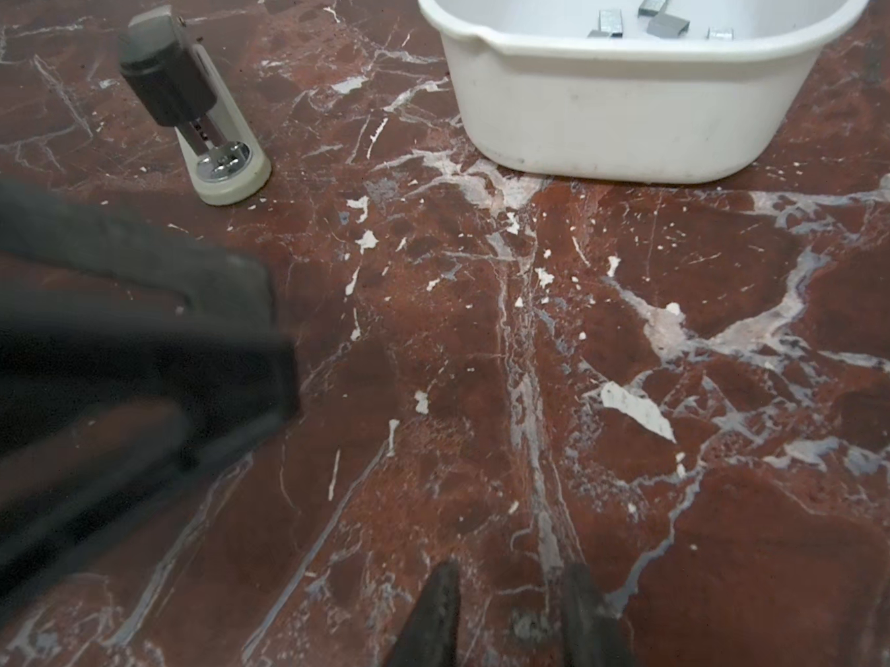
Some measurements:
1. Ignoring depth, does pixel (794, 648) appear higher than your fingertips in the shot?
No
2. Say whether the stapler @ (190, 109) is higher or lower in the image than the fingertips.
Higher
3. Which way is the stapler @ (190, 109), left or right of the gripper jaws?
Left
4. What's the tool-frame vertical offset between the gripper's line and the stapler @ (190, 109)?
8.0 cm up
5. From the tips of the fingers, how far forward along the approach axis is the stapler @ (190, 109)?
15.1 cm
